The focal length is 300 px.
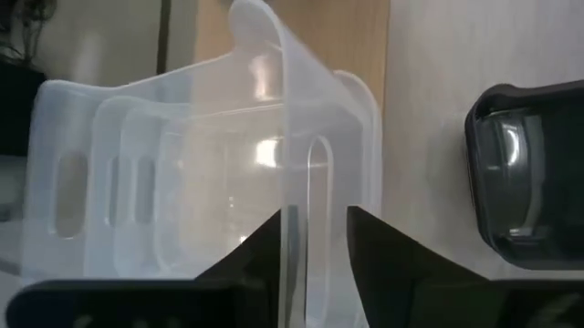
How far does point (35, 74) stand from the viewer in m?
2.021

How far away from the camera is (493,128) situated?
28.0 centimetres

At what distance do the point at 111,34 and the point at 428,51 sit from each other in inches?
83.84

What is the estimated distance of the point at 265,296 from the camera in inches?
2.10

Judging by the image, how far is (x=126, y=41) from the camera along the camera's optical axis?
1.810 metres

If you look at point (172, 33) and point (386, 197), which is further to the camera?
point (172, 33)

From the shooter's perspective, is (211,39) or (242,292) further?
(211,39)

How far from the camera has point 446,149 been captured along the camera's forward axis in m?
0.356

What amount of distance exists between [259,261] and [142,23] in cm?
210.8

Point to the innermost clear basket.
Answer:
(274, 109)

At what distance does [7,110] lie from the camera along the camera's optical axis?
1797 mm

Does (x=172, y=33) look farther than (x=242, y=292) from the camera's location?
Yes

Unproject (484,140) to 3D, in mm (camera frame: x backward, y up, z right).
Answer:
(-278, 25, 180)

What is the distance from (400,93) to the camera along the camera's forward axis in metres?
0.380

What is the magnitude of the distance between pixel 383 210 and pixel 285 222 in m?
0.320

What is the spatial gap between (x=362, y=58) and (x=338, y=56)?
21 millimetres

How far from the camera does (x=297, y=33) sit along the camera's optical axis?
26.4cm

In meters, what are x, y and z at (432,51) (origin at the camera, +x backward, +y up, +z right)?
(-0.364, 0.143, 0.172)
